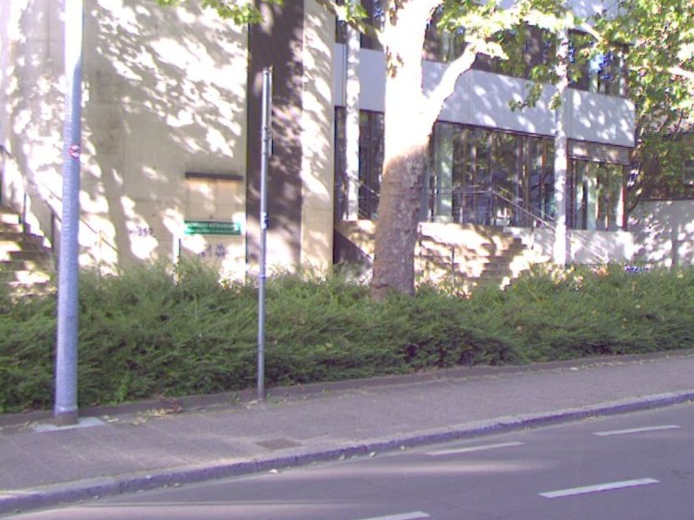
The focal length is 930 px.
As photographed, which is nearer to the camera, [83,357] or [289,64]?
[83,357]

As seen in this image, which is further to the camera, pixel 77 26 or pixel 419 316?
pixel 419 316

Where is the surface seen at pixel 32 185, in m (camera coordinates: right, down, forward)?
(-5.55, -1.26, 16.77)

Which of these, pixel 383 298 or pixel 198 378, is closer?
pixel 198 378

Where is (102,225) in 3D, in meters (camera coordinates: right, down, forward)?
(-4.36, -0.60, 16.92)

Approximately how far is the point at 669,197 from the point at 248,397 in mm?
37893

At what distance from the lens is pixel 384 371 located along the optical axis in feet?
34.6

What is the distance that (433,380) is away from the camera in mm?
10678

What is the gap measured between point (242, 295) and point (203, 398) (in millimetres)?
2100

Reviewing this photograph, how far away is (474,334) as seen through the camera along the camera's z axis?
11.5 m

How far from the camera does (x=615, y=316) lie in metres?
13.8

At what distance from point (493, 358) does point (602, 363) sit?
1.76 metres

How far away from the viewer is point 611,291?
584 inches

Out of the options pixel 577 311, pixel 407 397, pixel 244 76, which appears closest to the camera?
pixel 407 397

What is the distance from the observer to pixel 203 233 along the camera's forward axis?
712 inches

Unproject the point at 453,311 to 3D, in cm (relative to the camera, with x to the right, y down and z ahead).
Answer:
(131, 61, 1135)

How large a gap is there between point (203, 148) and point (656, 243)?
1229 inches

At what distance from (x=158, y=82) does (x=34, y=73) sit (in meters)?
2.17

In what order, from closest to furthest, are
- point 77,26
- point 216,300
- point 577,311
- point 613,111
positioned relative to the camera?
1. point 77,26
2. point 216,300
3. point 577,311
4. point 613,111

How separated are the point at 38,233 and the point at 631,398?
11102 mm

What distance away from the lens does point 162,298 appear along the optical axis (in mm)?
9159

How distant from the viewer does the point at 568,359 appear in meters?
12.4

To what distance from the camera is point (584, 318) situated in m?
13.0
